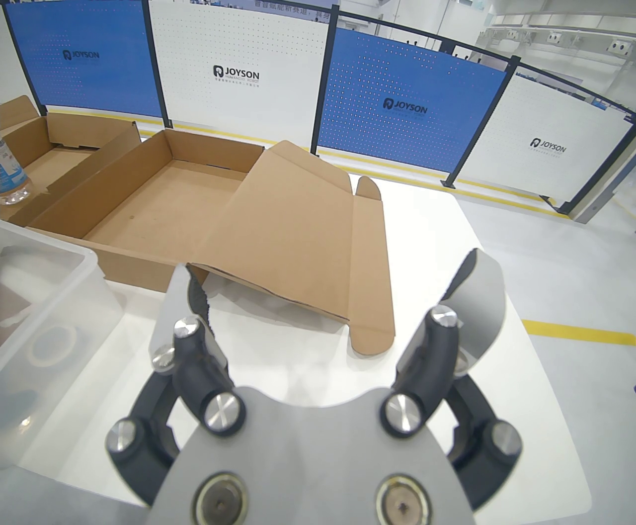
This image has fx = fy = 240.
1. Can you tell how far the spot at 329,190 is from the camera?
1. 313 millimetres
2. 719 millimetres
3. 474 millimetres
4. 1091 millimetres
3.
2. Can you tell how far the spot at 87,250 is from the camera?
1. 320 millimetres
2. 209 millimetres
2.
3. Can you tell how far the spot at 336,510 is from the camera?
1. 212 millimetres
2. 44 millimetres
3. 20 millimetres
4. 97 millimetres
2.
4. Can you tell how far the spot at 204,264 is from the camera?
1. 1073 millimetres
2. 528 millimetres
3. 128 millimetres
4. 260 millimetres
4.
